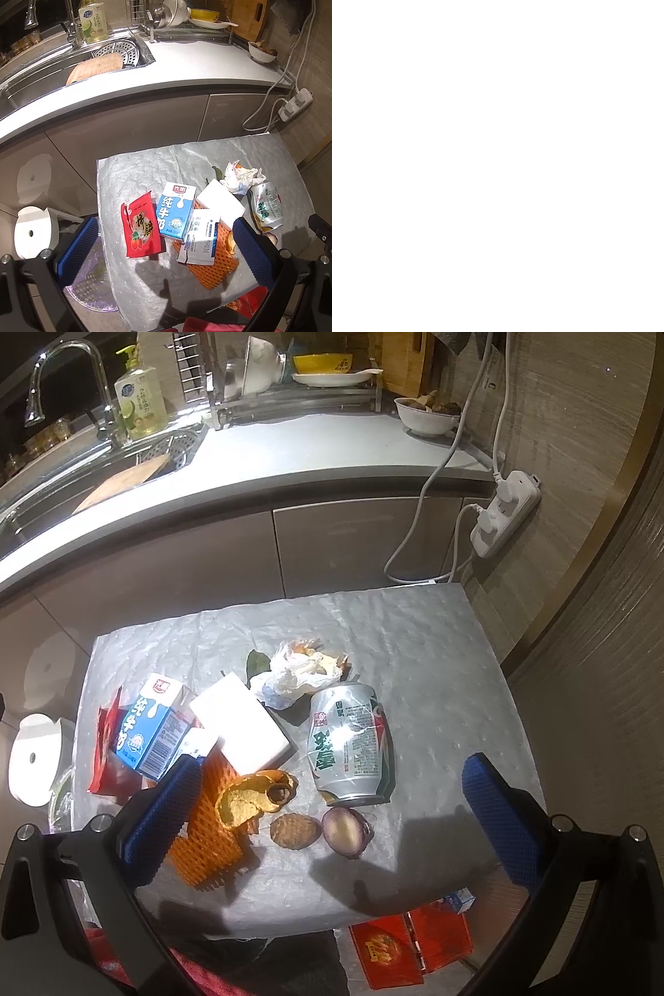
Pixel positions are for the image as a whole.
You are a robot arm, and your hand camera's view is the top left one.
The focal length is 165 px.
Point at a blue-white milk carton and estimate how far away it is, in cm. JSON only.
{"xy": [175, 210], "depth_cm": 29.9}
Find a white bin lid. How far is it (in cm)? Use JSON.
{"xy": [34, 230], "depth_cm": 55.7}
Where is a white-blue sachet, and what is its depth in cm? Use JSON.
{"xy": [201, 241], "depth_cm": 28.3}
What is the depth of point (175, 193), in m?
0.318
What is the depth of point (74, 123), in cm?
34.9
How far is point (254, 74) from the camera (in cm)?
37.5
